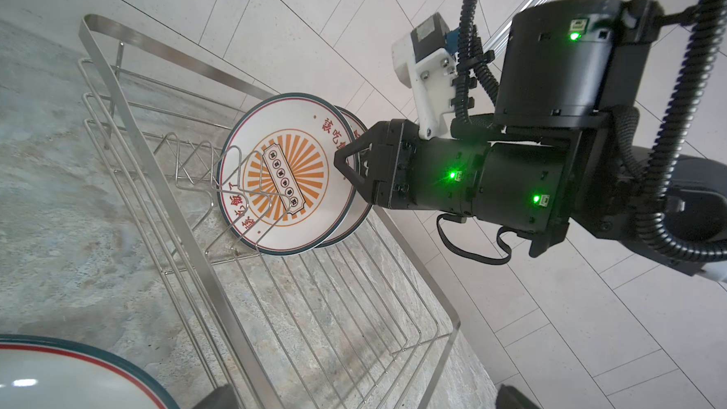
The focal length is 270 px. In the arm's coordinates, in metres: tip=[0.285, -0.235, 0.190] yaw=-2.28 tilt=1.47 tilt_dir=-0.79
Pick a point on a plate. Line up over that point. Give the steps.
Plate: pixel (286, 197)
Where the gripper would land: below the picture
Gap right in the picture ≈ -0.037 m
Gap up in the picture ≈ 0.252 m
Picture right, in the arm's axes = (cos(yaw), sin(yaw)) = (cos(-2.28), sin(-2.28)) = (-0.651, -0.759)
Picture up, in the arm's axes = (-sin(yaw), cos(yaw)) = (0.759, -0.651)
Move = gap right · picture right + gap up · picture up = -0.037 · (-0.651, -0.759) + 0.252 · (0.759, -0.651) = (0.215, -0.136) m
Target = tip + move = (0.285, -0.235) + (0.215, -0.136) = (0.500, -0.371) m
Length of the move = √(0.215² + (-0.136)²) = 0.254 m
Lined up already (within 0.02 m)? 0.254 ≥ 0.02, so no
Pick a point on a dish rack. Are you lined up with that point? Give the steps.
Dish rack: pixel (324, 330)
Where the gripper would land: below the picture
Gap right in the picture ≈ 0.090 m
Gap up in the picture ≈ 0.190 m
Picture right, in the arm's axes = (cos(yaw), sin(yaw)) = (cos(-2.28), sin(-2.28)) = (-0.651, -0.759)
Picture up, in the arm's axes = (-sin(yaw), cos(yaw)) = (0.759, -0.651)
Move = gap right · picture right + gap up · picture up = 0.090 · (-0.651, -0.759) + 0.190 · (0.759, -0.651) = (0.086, -0.192) m
Target = tip + move = (0.285, -0.235) + (0.086, -0.192) = (0.371, -0.427) m
Length of the move = √(0.086² + (-0.192)²) = 0.210 m
Lined up (within 0.02 m)? 0.210 ≥ 0.02, so no
